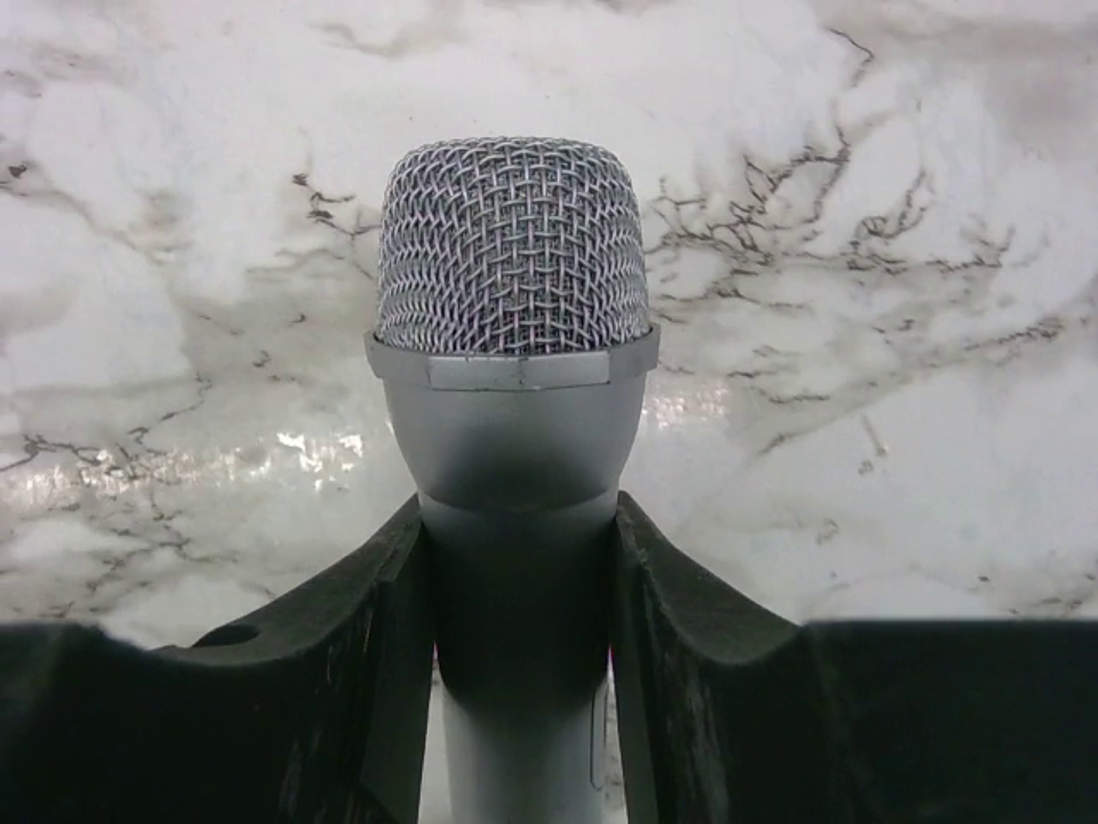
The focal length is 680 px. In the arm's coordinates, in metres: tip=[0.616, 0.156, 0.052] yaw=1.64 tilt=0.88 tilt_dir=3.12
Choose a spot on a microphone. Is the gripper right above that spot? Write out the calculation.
Microphone: at (512, 347)
Where the gripper would land: (526, 504)
Offset right in the picture ~ -0.005 m
Offset up in the picture ~ 0.029 m
Picture right, in the arm's axes = (cos(yaw), sin(yaw)) = (cos(1.64), sin(1.64)) = (-0.069, 0.998)
Picture up, in the arm's axes = (-sin(yaw), cos(yaw)) = (-0.998, -0.069)
Move = offset right * picture right + offset up * picture up = -0.005 * (-0.069, 0.998) + 0.029 * (-0.998, -0.069) = (-0.029, -0.007) m
Target = tip + move = (0.616, 0.156) + (-0.029, -0.007) = (0.587, 0.149) m
Length of the move = sqrt((-0.029)**2 + (-0.007)**2) = 0.030 m
Lined up (within 0.02 m)? 0.030 >= 0.02, so no
